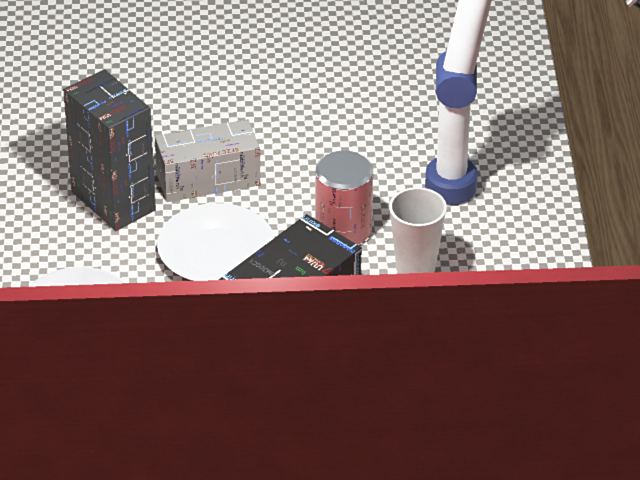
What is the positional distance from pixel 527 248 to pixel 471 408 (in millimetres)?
640

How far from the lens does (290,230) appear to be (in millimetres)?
3325

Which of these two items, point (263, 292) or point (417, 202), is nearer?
point (263, 292)

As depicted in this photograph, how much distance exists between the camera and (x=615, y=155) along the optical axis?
188.97 inches

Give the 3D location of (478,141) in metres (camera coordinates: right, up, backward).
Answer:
(0.214, 0.133, -3.551)

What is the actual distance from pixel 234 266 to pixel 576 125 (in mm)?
1626

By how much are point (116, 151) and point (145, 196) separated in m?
0.107

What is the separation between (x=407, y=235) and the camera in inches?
129.45

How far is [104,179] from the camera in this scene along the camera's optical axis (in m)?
3.373

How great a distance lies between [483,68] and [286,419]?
1.015m

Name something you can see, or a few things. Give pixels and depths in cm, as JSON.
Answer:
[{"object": "plate", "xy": [211, 240], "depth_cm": 339.9}, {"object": "can", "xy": [345, 194], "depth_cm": 332.7}]

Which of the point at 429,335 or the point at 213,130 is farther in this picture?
the point at 213,130

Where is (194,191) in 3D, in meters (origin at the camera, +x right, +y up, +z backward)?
(-0.165, 0.064, -3.458)

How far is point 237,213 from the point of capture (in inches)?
134.70

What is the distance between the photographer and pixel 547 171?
3.507m

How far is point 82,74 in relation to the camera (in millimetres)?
3652

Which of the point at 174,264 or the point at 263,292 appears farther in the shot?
the point at 174,264

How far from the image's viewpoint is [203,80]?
3.643 metres
